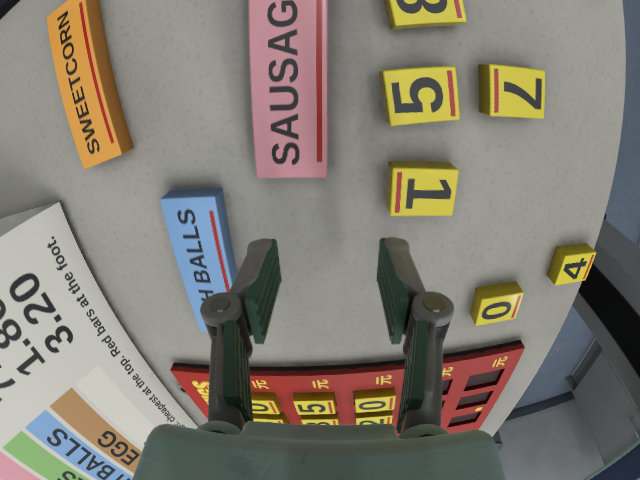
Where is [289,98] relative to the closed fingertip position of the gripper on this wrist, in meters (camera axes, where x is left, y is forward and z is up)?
(0.019, 0.011, 0.089)

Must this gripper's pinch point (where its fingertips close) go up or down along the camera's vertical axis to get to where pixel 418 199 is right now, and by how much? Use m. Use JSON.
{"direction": "up", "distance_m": 0.040}

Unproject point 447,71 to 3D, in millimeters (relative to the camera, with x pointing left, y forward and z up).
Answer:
(-66, 134, 87)

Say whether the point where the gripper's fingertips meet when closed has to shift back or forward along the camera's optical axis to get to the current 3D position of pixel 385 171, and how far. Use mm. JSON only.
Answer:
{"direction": "forward", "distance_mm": 45}

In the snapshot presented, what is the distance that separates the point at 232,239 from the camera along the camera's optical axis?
209mm

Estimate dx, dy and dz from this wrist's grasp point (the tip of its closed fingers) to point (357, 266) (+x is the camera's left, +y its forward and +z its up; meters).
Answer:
(-0.023, 0.081, -0.003)

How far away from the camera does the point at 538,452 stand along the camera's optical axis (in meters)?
1.55

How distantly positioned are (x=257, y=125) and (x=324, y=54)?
0.05 meters

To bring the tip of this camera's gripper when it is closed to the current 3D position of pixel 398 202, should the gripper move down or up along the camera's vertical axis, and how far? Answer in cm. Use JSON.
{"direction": "up", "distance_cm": 3.8}

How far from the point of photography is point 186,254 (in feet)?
0.65

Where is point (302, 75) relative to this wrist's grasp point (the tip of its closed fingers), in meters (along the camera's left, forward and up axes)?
(0.012, 0.004, 0.099)

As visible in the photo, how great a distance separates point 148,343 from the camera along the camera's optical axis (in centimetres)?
28.0

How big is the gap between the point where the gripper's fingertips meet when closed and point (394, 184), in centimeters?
6.9

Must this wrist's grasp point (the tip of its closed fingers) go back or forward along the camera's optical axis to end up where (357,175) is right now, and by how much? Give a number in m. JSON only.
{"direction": "forward", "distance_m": 0.047}

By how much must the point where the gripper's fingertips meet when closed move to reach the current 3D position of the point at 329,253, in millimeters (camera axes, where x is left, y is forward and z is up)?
(-3, 76, 7)

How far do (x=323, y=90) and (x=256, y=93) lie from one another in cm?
3.5

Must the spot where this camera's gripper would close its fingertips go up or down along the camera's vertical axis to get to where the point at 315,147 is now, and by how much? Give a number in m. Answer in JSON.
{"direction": "up", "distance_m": 0.065}

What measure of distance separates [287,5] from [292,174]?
92mm

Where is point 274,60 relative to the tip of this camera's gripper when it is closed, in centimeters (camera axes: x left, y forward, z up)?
(2.7, 0.0, 10.7)

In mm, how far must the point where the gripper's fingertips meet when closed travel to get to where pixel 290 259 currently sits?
84
